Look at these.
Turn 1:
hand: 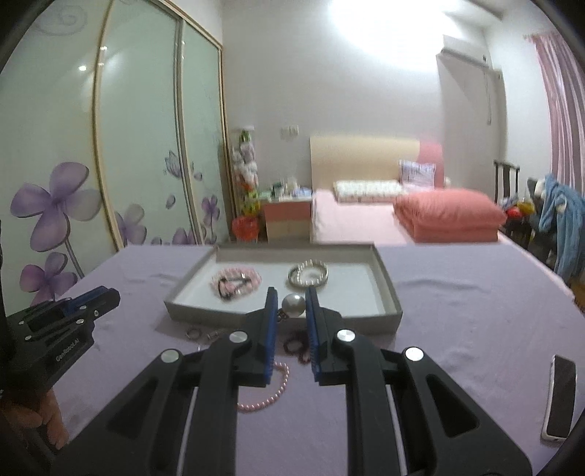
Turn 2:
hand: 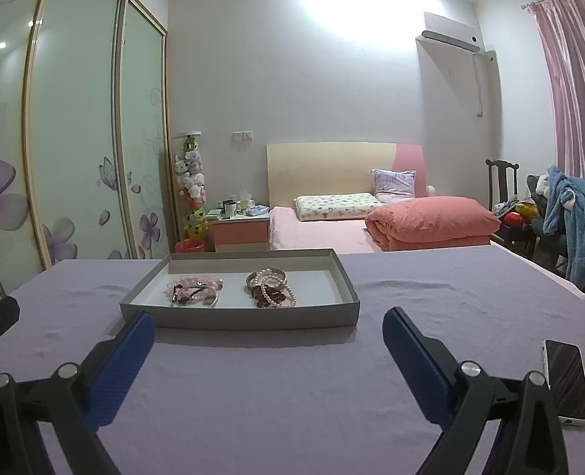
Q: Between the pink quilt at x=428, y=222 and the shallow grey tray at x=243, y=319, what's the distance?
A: ~3.9 feet
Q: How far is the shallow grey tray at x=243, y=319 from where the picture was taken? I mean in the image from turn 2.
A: ~1.1 feet
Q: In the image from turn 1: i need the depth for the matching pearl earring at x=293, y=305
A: ~0.4 feet
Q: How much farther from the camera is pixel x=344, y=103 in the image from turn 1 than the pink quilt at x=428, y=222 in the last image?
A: 2.2 feet
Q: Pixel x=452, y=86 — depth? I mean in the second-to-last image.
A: ~5.3 feet
